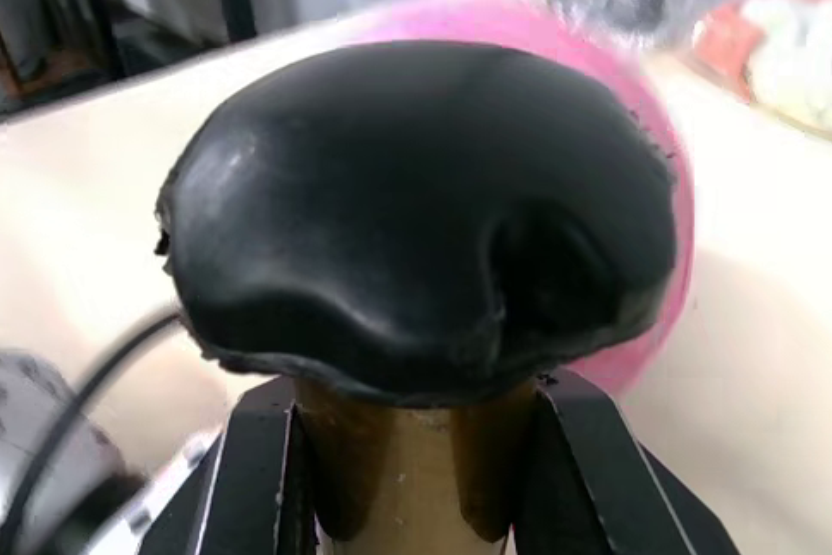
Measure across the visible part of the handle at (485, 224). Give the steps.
Real size ≈ 4.8 cm
Edge pixels: (159, 224), (674, 224)
Size in pixels = 674 − 159 = 515 px
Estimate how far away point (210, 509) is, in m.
0.065
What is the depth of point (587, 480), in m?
0.065
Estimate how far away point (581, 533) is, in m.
0.064
